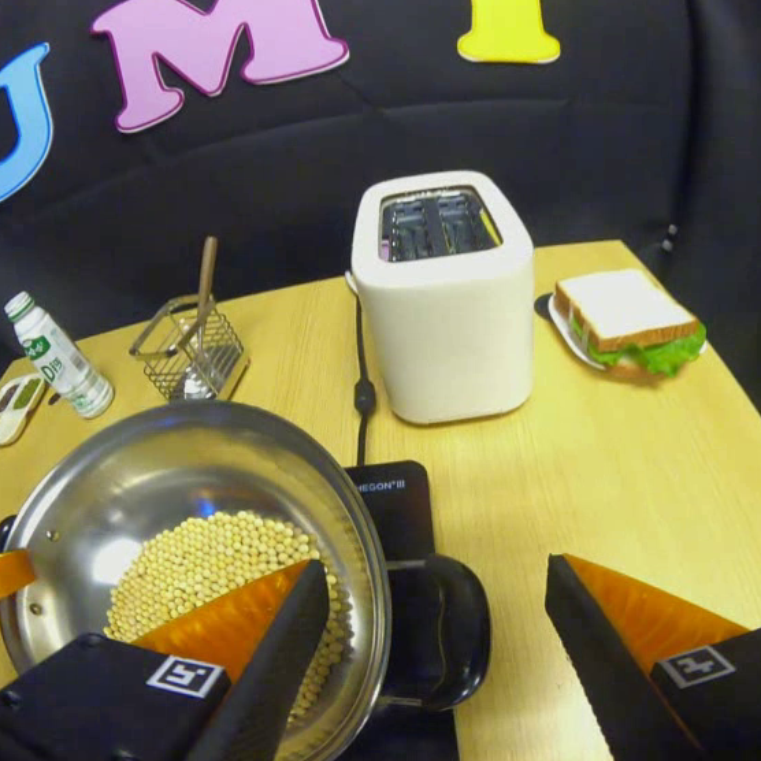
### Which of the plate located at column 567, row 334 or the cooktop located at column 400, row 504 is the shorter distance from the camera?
That's the cooktop.

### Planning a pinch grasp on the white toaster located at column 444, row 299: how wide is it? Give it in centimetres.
Approximately 11.3 cm.

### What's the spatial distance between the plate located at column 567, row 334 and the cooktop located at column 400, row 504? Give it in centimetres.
I'd say 24.8 cm.

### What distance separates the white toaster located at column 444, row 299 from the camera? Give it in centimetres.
Estimated at 26.8 cm.

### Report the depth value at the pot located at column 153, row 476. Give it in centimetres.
Maybe 24.9 cm.

